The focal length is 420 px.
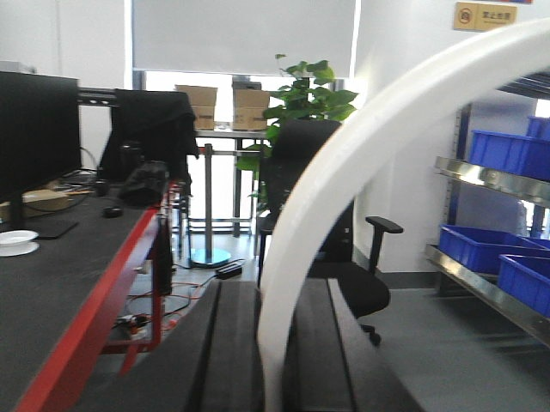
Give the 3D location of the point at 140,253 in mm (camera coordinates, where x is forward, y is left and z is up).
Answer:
(1201, 352, -188)

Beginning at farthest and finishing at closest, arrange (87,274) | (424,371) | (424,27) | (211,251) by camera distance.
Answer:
(211,251) > (424,27) > (424,371) > (87,274)

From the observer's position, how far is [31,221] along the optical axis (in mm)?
1274

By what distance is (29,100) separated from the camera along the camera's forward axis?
106.8 cm

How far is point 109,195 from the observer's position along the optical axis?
163.8cm

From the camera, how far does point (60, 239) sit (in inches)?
45.80

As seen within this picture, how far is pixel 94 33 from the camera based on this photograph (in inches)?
115.59

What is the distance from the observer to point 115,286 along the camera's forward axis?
37.38 inches

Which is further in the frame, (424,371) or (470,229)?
(470,229)

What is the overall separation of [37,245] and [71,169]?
331 mm

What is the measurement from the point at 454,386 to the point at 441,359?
18.0 centimetres

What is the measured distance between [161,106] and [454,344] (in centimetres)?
174.1

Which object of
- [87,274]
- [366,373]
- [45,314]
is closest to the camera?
[366,373]

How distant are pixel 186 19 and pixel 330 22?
1.032m

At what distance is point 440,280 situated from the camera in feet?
8.152

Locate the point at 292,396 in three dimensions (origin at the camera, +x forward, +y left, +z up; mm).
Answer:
(75, -5, -37)

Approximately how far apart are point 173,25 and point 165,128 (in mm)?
1492

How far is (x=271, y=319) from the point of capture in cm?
8.6

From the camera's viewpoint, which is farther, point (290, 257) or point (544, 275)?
point (544, 275)

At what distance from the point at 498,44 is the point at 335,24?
3257 mm

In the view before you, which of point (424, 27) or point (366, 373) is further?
point (424, 27)

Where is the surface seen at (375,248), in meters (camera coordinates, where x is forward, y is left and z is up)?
(1.899, -0.490, -0.275)

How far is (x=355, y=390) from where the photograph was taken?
71mm
